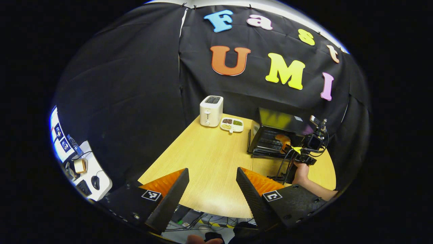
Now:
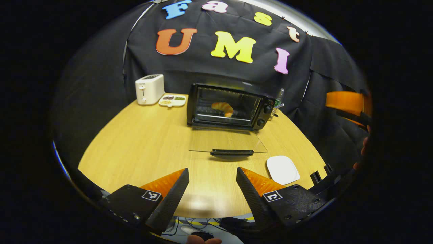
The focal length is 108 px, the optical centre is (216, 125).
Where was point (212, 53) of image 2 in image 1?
[267, 77]
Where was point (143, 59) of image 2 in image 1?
[199, 76]
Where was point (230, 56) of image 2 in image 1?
[283, 82]
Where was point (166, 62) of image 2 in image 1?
[223, 82]
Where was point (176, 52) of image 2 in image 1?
[232, 74]
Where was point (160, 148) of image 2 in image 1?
[227, 171]
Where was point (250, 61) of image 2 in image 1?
[300, 87]
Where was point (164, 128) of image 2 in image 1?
[229, 153]
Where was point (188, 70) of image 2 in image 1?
[245, 93]
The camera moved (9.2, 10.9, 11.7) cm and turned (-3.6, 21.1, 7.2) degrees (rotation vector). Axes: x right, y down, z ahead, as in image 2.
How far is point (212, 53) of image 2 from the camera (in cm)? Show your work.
Match in image 1: (267, 77)
Lens distortion: too large to triangulate
Estimated depth: about 62.1 cm
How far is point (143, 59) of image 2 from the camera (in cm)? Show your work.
Match in image 1: (199, 76)
Lens distortion: too large to triangulate
Estimated depth: about 51.8 cm
